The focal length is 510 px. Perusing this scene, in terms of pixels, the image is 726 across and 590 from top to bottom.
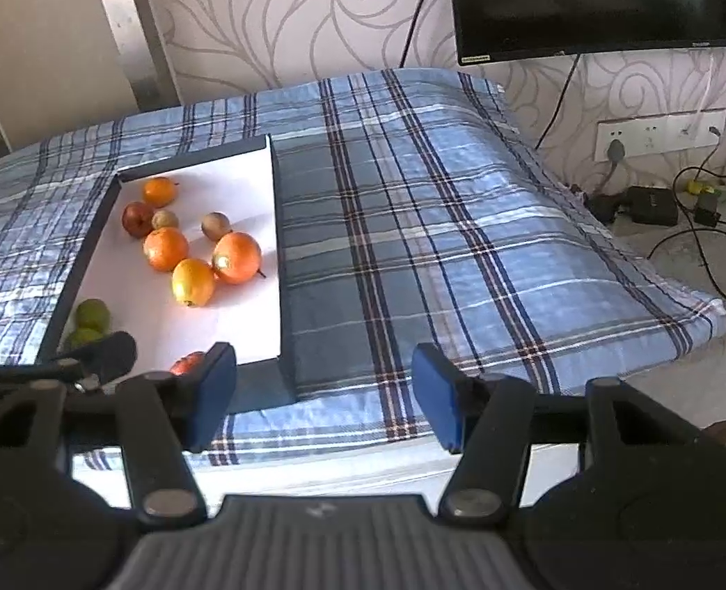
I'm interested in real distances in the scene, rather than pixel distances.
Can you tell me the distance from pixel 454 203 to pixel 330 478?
259 millimetres

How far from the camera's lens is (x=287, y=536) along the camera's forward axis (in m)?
0.05

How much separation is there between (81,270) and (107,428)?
369 mm

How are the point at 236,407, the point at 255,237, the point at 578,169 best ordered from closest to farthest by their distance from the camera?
the point at 236,407, the point at 255,237, the point at 578,169

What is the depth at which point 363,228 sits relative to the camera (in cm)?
43.8

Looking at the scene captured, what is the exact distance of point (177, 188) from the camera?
51.7 centimetres

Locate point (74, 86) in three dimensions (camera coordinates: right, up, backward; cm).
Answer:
(-47.6, 33.4, -70.8)

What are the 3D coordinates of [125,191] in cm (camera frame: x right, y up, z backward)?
(-25.4, 10.6, -50.4)

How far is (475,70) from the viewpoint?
0.78 metres

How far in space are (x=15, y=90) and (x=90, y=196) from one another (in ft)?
1.23

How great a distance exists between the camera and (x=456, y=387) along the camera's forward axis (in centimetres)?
9.7

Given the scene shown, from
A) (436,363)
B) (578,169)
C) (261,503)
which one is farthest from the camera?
(578,169)

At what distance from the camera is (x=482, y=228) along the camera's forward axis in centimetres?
40.9

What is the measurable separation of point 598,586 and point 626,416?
1.66 inches

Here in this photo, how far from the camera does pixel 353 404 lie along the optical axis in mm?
304

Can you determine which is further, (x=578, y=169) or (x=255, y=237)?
(x=578, y=169)

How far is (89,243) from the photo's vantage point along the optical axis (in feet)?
1.37

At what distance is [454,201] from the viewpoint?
1.479 ft

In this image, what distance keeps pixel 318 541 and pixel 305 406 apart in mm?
257

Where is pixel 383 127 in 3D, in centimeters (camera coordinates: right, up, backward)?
(2.5, 18.9, -56.6)

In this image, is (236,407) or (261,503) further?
(236,407)

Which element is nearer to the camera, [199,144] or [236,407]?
[236,407]

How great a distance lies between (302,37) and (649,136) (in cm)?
71.9
